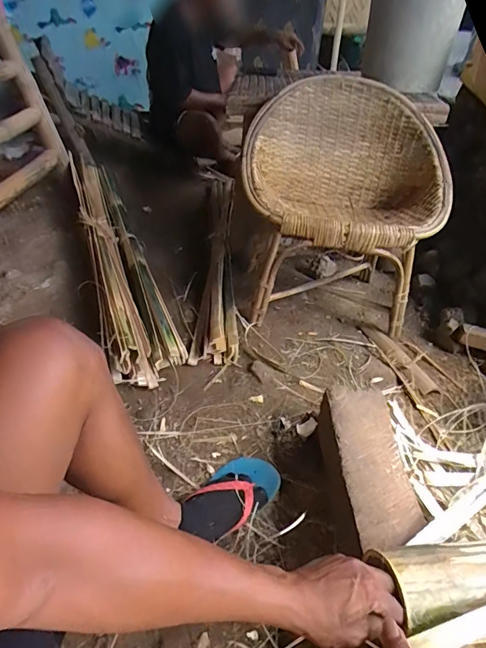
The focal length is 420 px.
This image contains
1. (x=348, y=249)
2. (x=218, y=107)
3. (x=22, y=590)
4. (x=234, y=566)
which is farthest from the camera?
(x=218, y=107)

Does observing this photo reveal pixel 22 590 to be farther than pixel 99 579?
No

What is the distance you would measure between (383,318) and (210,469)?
0.808m

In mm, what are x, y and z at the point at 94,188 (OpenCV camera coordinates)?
(-671, -613, 1891)

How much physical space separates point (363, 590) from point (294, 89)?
1.335 meters

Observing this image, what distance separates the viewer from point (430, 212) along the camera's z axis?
1139 millimetres

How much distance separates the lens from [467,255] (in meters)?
1.492

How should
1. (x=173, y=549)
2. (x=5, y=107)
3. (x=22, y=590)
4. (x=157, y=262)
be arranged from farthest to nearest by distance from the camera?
(x=5, y=107) → (x=157, y=262) → (x=173, y=549) → (x=22, y=590)

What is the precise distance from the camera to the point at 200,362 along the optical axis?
1.036m

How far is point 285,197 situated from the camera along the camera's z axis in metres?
1.289

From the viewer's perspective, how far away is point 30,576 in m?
0.249

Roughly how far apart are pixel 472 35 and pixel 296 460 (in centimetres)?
190.0

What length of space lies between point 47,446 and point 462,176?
1.809 m

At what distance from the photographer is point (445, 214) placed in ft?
3.672

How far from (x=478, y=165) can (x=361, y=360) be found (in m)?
1.018

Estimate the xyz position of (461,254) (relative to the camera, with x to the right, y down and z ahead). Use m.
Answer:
(0.790, -0.250, 1.508)

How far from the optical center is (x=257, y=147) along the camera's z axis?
1172 mm

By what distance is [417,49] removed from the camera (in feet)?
4.542

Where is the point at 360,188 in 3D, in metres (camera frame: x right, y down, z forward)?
(0.373, -0.431, 1.328)

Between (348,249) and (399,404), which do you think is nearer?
(399,404)

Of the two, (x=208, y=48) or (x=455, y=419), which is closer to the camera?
(x=455, y=419)

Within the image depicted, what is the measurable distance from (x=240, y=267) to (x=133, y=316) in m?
0.578

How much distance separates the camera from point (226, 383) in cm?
98.2
